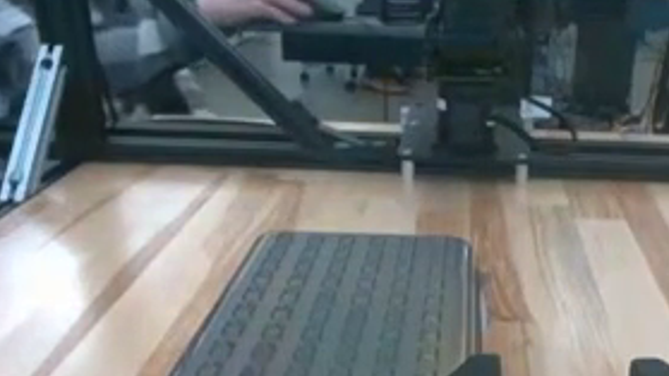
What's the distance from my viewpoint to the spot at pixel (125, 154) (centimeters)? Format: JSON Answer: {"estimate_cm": 80.9}
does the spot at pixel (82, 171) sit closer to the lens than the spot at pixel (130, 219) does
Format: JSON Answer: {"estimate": false}
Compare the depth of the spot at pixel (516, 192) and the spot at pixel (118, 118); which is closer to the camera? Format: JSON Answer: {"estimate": "spot at pixel (516, 192)"}
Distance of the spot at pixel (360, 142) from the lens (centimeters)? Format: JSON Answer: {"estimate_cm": 77.0}
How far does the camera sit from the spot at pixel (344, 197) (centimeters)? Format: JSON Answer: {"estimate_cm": 68.9}
